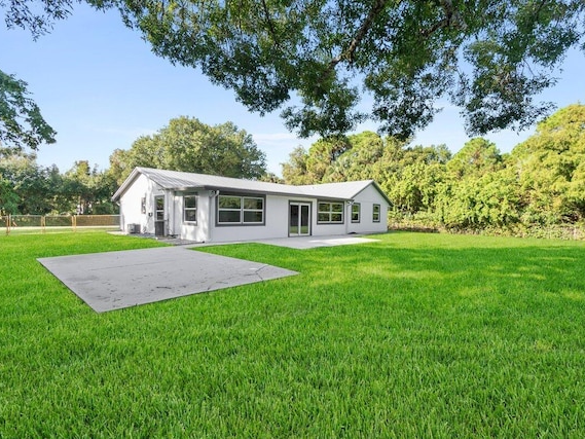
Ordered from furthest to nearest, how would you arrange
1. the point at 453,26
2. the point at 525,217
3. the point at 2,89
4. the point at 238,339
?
the point at 525,217 → the point at 2,89 → the point at 453,26 → the point at 238,339

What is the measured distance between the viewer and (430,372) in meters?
2.22

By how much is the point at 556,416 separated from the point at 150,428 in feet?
8.07

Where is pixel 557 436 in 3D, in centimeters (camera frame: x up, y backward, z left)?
(-122, -156, -149)

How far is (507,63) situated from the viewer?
20.1 feet

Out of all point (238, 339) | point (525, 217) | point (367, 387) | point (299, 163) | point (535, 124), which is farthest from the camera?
point (299, 163)

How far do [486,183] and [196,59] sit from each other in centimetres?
1852

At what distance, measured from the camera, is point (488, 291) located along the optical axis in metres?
4.51

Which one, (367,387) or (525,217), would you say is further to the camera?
(525,217)

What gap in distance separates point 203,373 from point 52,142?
1315 cm

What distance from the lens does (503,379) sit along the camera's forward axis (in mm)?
2101

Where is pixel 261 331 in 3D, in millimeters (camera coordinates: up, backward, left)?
(-1179, -3070, 318)

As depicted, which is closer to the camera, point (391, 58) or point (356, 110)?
point (391, 58)

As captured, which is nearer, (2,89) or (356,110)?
(356,110)

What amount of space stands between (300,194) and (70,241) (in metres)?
9.80

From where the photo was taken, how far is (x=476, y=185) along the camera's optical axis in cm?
1801

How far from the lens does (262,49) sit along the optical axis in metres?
6.09

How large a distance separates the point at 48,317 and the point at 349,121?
731 cm

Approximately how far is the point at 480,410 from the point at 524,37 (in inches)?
280

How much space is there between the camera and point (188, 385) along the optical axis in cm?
215

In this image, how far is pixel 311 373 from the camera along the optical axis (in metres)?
2.25

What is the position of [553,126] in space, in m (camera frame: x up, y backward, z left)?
(5.20, -15.60, -14.70)

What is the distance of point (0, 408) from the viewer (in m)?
1.94
